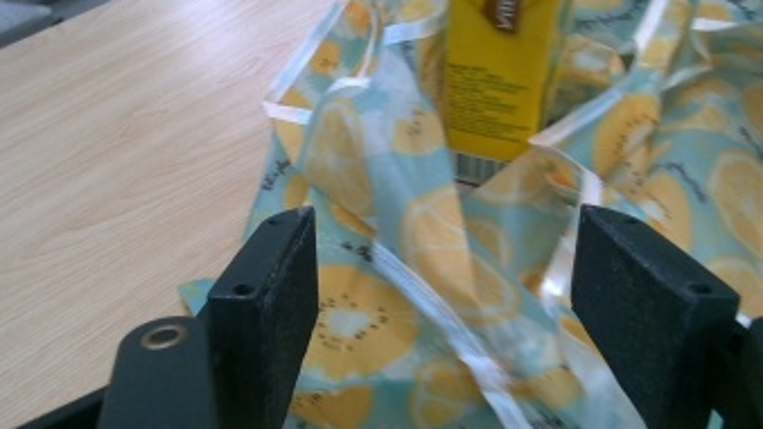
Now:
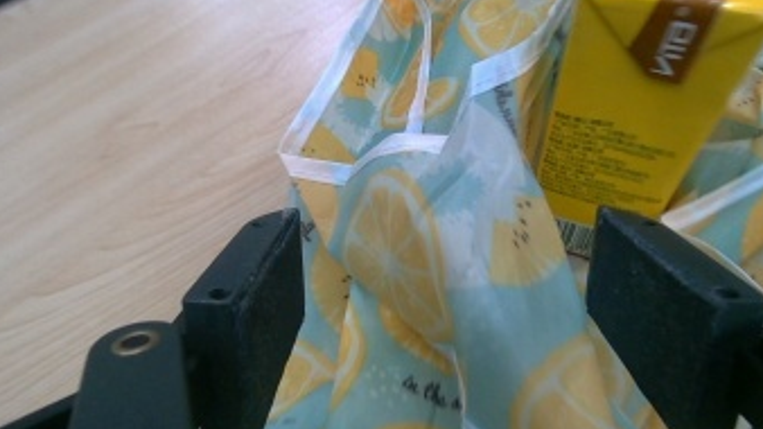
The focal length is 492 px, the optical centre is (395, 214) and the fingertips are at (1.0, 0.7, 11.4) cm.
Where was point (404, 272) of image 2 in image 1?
[341, 164]
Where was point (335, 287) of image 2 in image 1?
[299, 195]
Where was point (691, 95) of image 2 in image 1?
[526, 42]
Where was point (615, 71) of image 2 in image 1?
[476, 28]
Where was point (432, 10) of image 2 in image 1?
[381, 16]
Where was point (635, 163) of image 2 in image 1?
[506, 98]
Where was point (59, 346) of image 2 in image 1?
[89, 262]
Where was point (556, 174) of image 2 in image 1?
[458, 115]
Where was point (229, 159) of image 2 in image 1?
[225, 133]
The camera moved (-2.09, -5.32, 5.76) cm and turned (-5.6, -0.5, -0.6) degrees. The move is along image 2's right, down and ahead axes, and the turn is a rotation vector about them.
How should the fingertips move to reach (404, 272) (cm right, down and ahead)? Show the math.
Match in image 1: (341, 164)
Lens distortion: small
With the camera's turn undone = (341, 164) rotated by (5.6, 0.5, 0.6) degrees = (345, 114)
Disparity in y = 114 - 272 = -158 px
Pixels from centre = 114 - 214 = -100 px
Depth = (focal length * move down - pixels from centre * move ahead) / disparity = (492 * (-5.32) - (-100) * 5.76) / (-158) = (-2617.44 - (-576)) / (-158) = -2041.44 / (-158) = 12.9 cm
Right of the camera = (x - centre x) * depth / focal length = (404 - 395) * 12.9 / 492 = 0.2 cm
Down from the camera = (y - centre y) * depth / focal length = (272 - 214) * 12.9 / 492 = 1.5 cm
Offset = (right, down, depth) - fingertips = (0.2, 1.5, 12.9) - (1.0, 0.7, 11.4) = (-0.8, 0.8, 1.5) cm
Would the fingertips close on that exact spot? maybe
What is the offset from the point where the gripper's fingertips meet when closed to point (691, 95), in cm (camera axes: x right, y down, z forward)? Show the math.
Match in image 1: (526, 42)
Lens distortion: small
With the camera's turn undone = (526, 42) rotated by (5.6, 0.5, 0.6) degrees = (538, -13)
Disparity in x = 538 - 691 = -153 px
Pixels from centre = 538 - 395 = 143 px
Depth = (focal length * move right - pixels from centre * move ahead) / disparity = (492 * (-2.09) - 143 * 5.76) / (-153) = (-1028.28 - 823.68) / (-153) = -1851.96 / (-153) = 12.1 cm
Right of the camera = (x - centre x) * depth / focal length = (691 - 395) * 12.1 / 492 = 7.3 cm
Down from the camera = (y - centre y) * depth / focal length = (95 - 214) * 12.1 / 492 = -2.9 cm
Offset = (right, down, depth) - fingertips = (7.3, -2.9, 12.1) - (1.0, 0.7, 11.4) = (6.3, -3.6, 0.7) cm
Would the fingertips close on that exact spot? no
